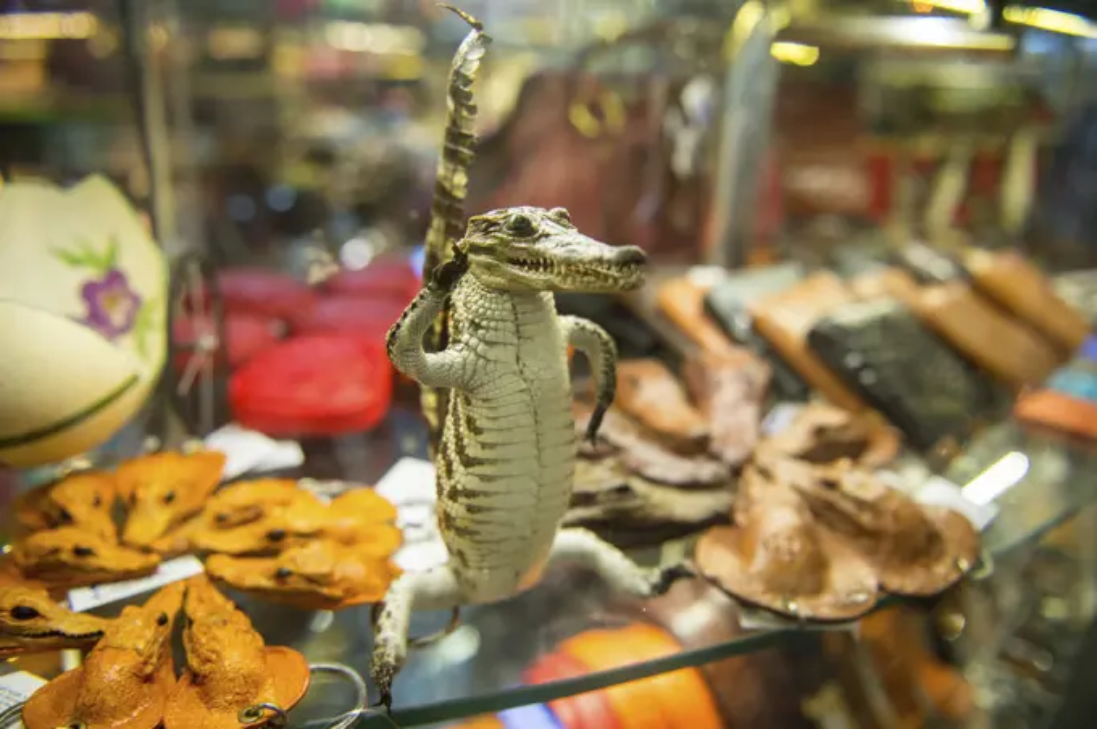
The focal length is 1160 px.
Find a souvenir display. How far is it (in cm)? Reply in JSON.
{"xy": [488, 420], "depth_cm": 37.5}
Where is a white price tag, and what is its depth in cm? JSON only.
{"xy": [134, 584], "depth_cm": 41.2}
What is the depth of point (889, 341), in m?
0.564
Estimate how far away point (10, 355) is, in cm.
41.0
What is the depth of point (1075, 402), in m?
0.589
